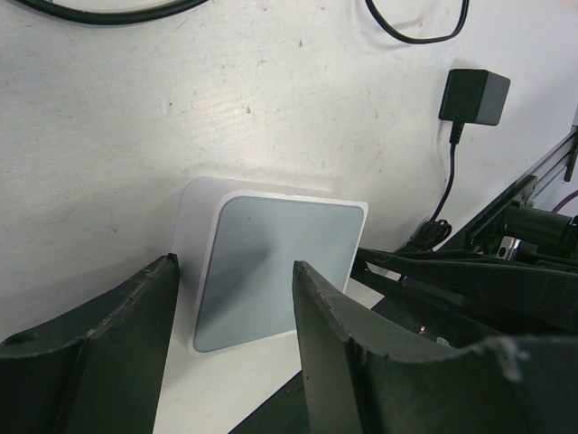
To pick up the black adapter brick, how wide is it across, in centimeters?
approx. 3.3 centimeters
